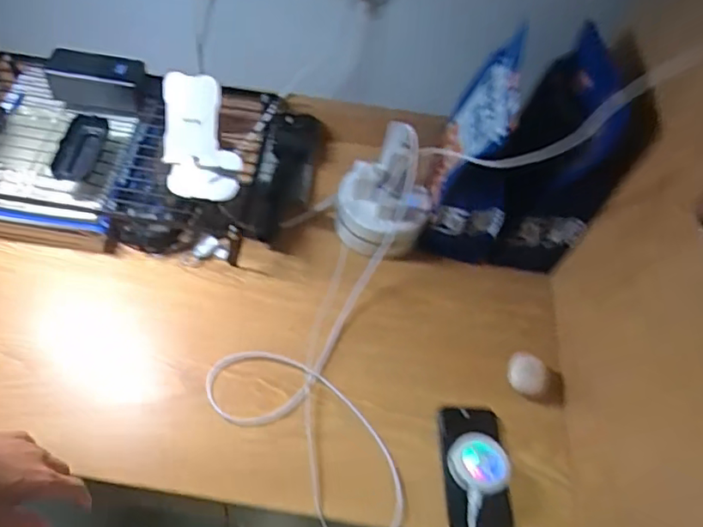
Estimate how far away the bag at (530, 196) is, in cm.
71.8
